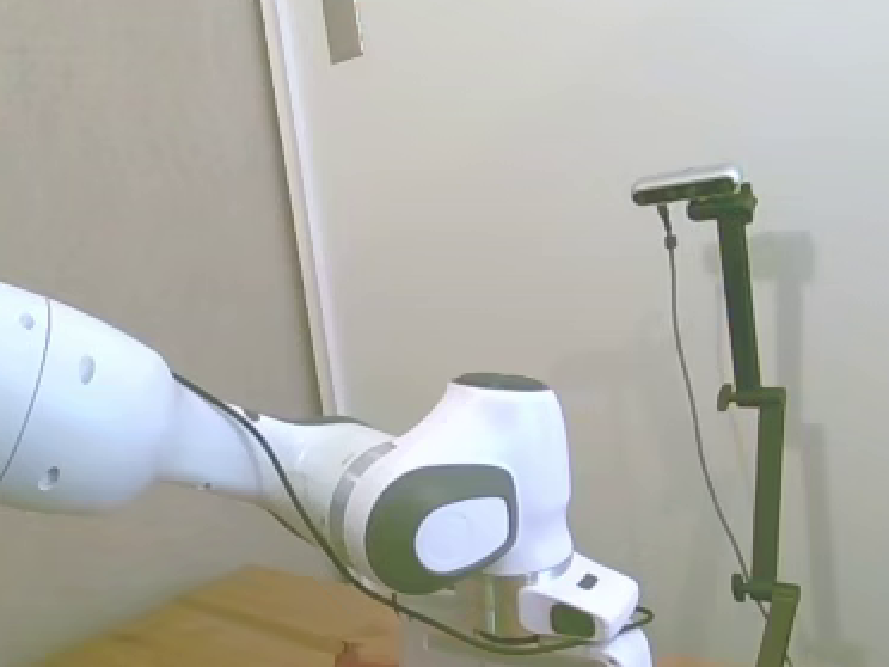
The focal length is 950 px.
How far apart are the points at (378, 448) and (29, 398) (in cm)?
24.0
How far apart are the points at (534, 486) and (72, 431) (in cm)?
30.5
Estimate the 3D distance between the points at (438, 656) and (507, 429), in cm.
21.1
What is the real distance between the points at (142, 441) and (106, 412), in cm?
2.6
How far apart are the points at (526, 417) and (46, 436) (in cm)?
30.5
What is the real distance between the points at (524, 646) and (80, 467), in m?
0.351
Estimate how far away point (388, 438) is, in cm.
63.9
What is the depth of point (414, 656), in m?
0.746
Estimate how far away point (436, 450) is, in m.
0.599
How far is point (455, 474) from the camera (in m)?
0.589
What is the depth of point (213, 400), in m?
0.622
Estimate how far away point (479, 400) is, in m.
0.617
